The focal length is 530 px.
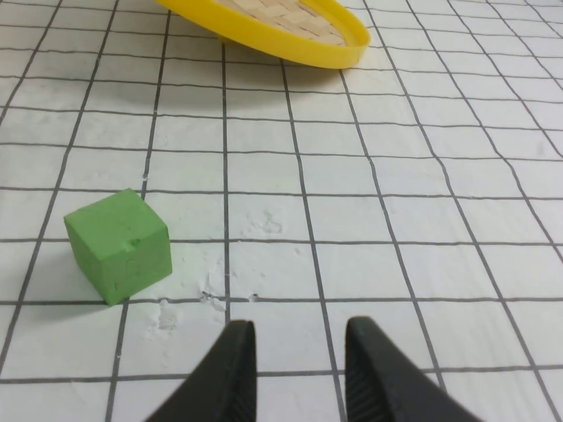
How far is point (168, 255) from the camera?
0.832 feet

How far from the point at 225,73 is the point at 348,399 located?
34.2 centimetres

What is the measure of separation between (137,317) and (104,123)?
16.0cm

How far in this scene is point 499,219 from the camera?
319mm

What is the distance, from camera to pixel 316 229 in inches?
11.77

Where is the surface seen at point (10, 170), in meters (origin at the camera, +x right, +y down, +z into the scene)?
(-0.158, -0.024, 0.311)

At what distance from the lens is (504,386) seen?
238 millimetres

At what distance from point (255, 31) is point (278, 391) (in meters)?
0.228

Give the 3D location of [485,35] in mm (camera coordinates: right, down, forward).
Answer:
(193, -166, 509)

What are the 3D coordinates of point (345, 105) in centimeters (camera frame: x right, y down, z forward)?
(4.8, -7.9, 39.9)

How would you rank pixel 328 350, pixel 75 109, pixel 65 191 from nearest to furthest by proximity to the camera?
pixel 328 350, pixel 65 191, pixel 75 109

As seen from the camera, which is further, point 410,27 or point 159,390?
point 410,27

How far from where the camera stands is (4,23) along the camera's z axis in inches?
17.43

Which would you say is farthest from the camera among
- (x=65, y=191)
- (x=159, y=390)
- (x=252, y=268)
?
(x=65, y=191)

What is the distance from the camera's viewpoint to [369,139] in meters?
0.369

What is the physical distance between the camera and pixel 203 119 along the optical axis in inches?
14.48

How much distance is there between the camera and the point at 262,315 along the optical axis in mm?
253

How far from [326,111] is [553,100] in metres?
0.189

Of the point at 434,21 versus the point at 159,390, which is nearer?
the point at 159,390

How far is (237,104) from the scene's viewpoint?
38.6 cm

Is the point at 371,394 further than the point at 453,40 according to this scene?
No

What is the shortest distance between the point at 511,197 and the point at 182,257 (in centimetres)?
20.8

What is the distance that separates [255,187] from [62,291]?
4.85 inches
